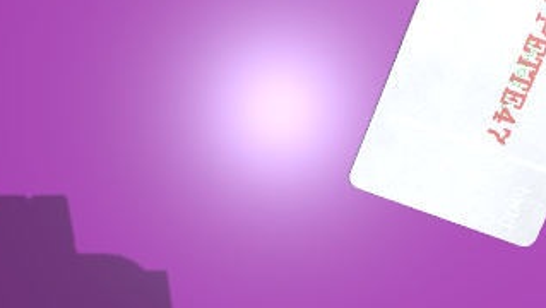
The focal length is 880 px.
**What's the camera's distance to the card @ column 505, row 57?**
The camera is 22.9 centimetres from the card @ column 505, row 57.

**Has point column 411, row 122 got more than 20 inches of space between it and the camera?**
No.

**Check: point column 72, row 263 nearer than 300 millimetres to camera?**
Yes.

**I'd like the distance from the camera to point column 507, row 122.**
Maybe 23.3 centimetres.

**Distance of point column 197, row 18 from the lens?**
22.8 centimetres, roughly.

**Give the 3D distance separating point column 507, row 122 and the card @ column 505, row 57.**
approx 1.7 centimetres

